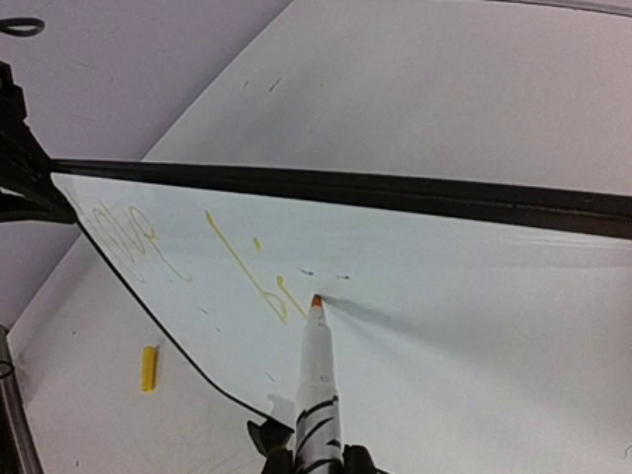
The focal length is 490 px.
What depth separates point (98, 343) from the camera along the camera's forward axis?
492 millimetres

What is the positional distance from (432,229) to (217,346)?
187 millimetres

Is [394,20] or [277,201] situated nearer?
[277,201]

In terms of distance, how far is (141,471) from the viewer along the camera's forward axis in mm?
364

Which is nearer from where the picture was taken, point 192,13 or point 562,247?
point 562,247

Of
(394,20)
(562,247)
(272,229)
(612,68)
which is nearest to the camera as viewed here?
(562,247)

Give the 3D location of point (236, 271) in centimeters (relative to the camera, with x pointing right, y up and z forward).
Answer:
(-2.8, -1.2, 16.7)

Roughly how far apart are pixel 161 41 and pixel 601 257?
70.0cm

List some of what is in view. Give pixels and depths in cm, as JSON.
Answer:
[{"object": "white marker", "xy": [318, 388], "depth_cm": 10.8}]

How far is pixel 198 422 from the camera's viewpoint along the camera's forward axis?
36.6 centimetres

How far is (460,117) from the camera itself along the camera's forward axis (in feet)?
1.331

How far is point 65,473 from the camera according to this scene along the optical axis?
40.8 centimetres

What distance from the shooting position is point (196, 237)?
16.4 cm

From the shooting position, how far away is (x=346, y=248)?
119 mm

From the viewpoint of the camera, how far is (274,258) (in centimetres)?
14.3

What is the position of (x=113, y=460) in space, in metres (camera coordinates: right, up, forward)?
(-0.184, -0.205, 0.387)

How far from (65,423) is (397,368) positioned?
1.463 feet

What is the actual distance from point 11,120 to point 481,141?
0.342 m
